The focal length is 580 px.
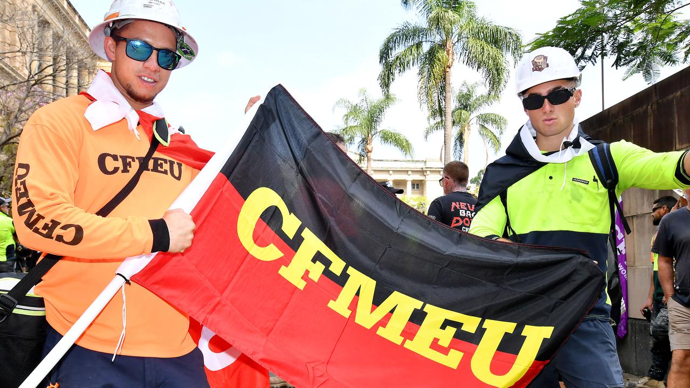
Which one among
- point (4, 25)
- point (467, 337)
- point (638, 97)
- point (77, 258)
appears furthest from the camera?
point (4, 25)

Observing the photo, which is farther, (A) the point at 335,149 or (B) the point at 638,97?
(B) the point at 638,97

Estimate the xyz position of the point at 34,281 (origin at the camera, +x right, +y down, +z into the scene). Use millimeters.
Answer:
(-1267, 355, 2365)

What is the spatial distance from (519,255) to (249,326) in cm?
145

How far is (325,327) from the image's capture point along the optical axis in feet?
9.04

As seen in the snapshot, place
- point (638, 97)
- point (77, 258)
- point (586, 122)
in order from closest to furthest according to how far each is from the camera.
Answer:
point (77, 258) → point (638, 97) → point (586, 122)

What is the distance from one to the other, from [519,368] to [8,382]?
7.69 ft

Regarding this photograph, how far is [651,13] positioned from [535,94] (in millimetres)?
9453

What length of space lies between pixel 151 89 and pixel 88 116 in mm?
416

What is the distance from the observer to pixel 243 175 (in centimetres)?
280

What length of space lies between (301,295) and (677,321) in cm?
536

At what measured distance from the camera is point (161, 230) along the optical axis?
2.36 metres

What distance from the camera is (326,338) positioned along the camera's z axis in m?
2.74

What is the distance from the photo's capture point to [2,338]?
2.38 m

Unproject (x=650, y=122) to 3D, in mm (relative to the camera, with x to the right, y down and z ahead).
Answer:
(4597, -1075, 8734)

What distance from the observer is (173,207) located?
256 cm

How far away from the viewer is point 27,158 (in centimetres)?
225

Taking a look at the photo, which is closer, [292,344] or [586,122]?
[292,344]

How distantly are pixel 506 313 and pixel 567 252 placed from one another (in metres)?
0.46

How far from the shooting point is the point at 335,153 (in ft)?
9.84

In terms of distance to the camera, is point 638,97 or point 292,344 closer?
point 292,344

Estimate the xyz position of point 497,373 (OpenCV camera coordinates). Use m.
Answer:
(0.77, 0.91, 2.94)

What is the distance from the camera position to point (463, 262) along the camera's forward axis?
301 centimetres
